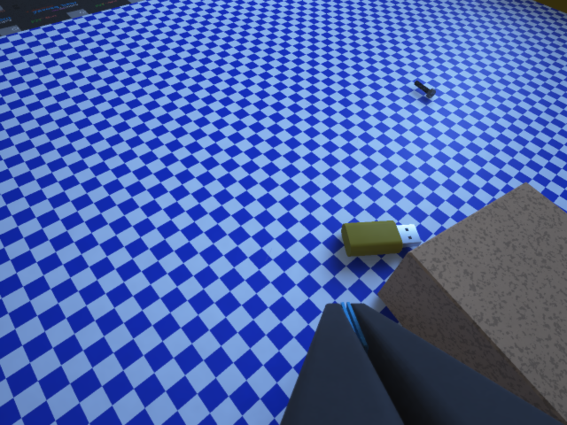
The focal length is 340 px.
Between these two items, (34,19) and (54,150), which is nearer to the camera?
(54,150)

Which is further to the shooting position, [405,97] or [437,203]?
[405,97]

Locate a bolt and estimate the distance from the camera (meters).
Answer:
(425, 89), 0.274 meters

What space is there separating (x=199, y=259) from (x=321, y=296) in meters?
0.065

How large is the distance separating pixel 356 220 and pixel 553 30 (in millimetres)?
362

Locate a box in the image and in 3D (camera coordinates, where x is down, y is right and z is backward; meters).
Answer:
(495, 296), at (0.031, 0.079, -0.127)

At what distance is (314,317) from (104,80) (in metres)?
0.237

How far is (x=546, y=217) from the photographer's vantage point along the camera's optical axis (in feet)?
0.496

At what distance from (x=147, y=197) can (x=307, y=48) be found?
207mm

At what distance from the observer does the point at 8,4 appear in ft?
6.143

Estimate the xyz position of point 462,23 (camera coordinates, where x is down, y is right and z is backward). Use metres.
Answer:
(-0.202, 0.190, -0.361)

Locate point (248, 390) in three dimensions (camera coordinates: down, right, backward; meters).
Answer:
(0.075, -0.015, -0.142)

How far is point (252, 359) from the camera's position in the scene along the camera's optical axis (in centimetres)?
14.9

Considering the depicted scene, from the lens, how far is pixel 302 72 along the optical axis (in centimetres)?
28.5

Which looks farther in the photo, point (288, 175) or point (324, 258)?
point (288, 175)

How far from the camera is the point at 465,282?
0.129 metres

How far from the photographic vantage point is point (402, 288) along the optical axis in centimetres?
14.9

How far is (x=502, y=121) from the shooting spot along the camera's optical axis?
0.264m

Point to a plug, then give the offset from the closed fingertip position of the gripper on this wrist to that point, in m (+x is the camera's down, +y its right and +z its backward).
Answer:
[377,237], offset (-0.022, 0.028, -0.056)

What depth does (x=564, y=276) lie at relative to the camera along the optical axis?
0.439 ft
